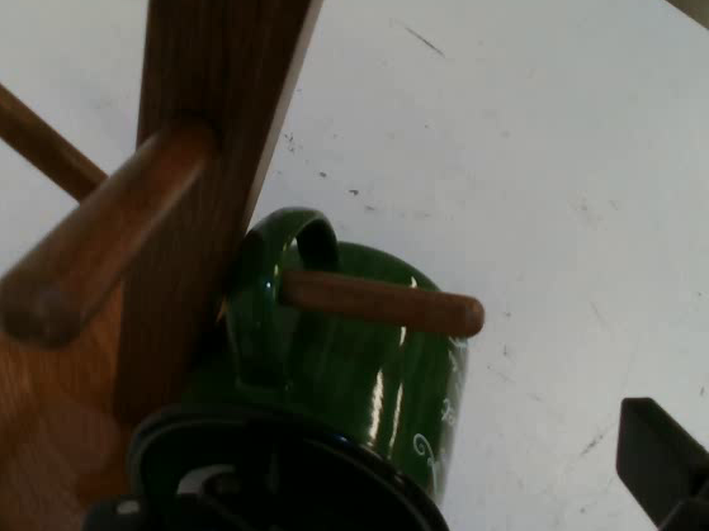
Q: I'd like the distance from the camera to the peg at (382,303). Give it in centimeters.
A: 16.2cm.
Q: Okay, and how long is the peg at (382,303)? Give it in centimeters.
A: 4.5cm.
